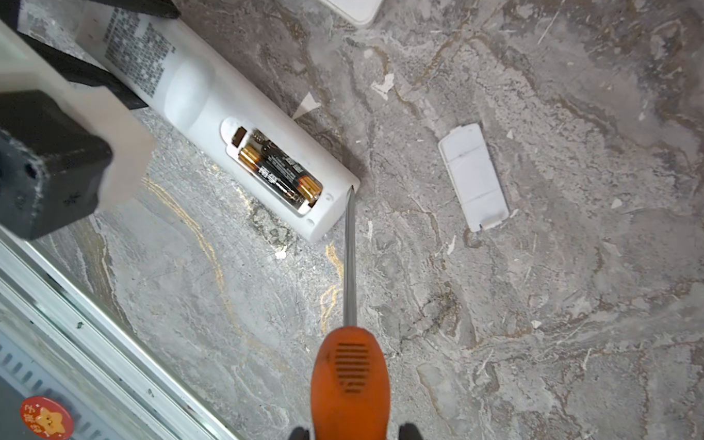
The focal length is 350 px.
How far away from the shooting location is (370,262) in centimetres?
23.8

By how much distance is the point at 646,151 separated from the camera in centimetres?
20.3

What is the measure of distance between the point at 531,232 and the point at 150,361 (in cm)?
30.8

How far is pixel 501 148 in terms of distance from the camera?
212 millimetres

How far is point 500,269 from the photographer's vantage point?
0.23 meters

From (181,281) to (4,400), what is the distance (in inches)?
9.10

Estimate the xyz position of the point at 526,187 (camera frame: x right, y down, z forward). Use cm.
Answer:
(10.7, -1.8, 21.5)

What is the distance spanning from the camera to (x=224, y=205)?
0.24 m

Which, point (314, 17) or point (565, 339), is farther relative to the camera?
point (565, 339)

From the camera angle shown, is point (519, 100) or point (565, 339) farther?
point (565, 339)

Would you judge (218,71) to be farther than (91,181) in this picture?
Yes

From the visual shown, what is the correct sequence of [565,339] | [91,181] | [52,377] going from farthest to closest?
[52,377]
[565,339]
[91,181]

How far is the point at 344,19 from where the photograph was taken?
0.672 feet

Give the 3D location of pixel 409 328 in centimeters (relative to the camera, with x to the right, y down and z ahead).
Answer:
(4.2, 7.5, 24.7)

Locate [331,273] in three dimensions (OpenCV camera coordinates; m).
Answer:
(-0.015, 0.036, 0.243)

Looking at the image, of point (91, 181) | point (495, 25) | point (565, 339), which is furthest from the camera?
point (565, 339)

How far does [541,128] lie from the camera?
0.679ft

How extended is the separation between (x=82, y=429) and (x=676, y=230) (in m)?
0.49

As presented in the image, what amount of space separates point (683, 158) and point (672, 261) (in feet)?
0.20

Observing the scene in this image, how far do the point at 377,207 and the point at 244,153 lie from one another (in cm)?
8.8

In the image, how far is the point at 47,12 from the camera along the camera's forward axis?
22.2 cm

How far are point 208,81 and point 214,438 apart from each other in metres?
0.28

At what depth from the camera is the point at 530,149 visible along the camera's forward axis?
0.21m
